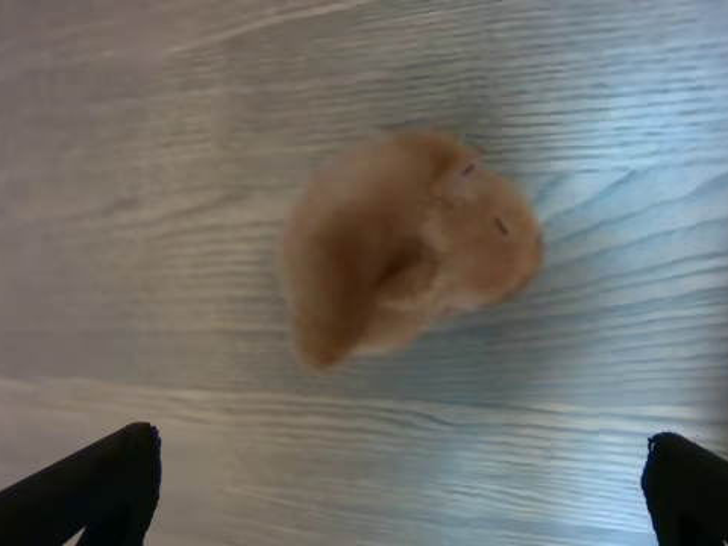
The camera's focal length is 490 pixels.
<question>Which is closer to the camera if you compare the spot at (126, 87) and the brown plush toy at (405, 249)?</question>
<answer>The brown plush toy at (405, 249) is nearer.</answer>
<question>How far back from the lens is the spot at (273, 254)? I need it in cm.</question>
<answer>About 29.1 centimeters.</answer>
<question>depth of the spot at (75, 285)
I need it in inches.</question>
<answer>Around 13.5 inches.</answer>
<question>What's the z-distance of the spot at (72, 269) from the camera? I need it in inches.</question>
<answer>That's 13.4 inches.</answer>
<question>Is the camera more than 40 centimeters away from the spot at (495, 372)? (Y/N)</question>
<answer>N</answer>
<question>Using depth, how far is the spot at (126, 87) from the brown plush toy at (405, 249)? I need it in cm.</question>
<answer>That's roughly 21.2 centimeters.</answer>
